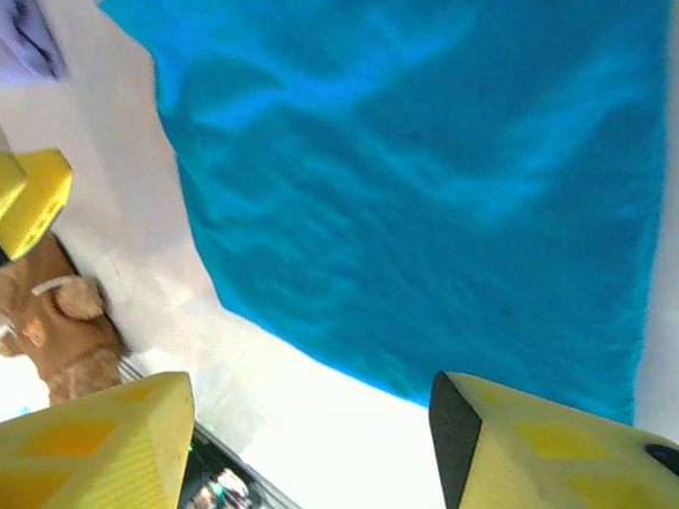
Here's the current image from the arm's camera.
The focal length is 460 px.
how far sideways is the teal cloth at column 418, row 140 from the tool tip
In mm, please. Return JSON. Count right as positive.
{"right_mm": 35}

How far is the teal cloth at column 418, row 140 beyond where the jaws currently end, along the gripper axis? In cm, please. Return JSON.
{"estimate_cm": 8.2}

